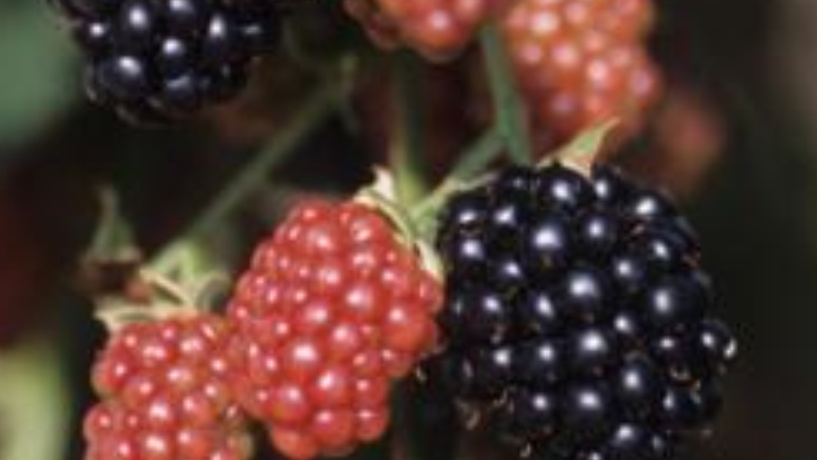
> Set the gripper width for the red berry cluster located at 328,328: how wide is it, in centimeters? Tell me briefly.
1.5 cm, roughly.
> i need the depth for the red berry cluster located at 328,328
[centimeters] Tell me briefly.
Depth: 26.8 cm.
